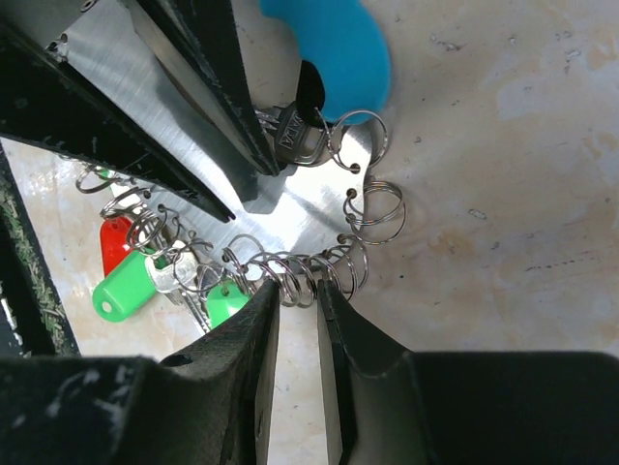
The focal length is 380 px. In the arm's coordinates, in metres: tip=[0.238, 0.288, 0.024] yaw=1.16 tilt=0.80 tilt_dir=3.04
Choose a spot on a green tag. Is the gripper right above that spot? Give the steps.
Green tag: at (226, 299)
Where the gripper would land: (308, 280)
Error right in the image ≈ -0.039 m
Error up in the image ≈ -0.011 m
Image right, in the arm's axes = (cos(yaw), sin(yaw)) = (cos(1.16), sin(1.16)) = (0.399, 0.917)
Image up, in the arm's axes = (-sin(yaw), cos(yaw)) = (-0.917, 0.399)
Move = error right × image right + error up × image up = -0.039 × (0.399, 0.917) + (-0.011) × (-0.917, 0.399) = (-0.005, -0.040) m
New position = tip + move = (0.238, 0.288) + (-0.005, -0.040) = (0.233, 0.248) m
Distance to move = √((-0.005)² + (-0.040)²) = 0.040 m
Lined up (within 0.02 m)? 0.040 ≥ 0.02, so no
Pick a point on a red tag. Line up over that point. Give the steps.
Red tag: at (114, 247)
Where the gripper would land: (308, 280)
Error right in the image ≈ -0.102 m
Error up in the image ≈ 0.009 m
Image right, in the arm's axes = (cos(yaw), sin(yaw)) = (cos(1.16), sin(1.16)) = (0.399, 0.917)
Image up, in the arm's axes = (-sin(yaw), cos(yaw)) = (-0.917, 0.399)
Move = error right × image right + error up × image up = -0.102 × (0.399, 0.917) + 0.009 × (-0.917, 0.399) = (-0.049, -0.090) m
New position = tip + move = (0.238, 0.288) + (-0.049, -0.090) = (0.189, 0.198) m
Distance to move = √((-0.049)² + (-0.090)²) = 0.102 m
Already lined up (within 0.02 m)? 0.102 ≥ 0.02, so no
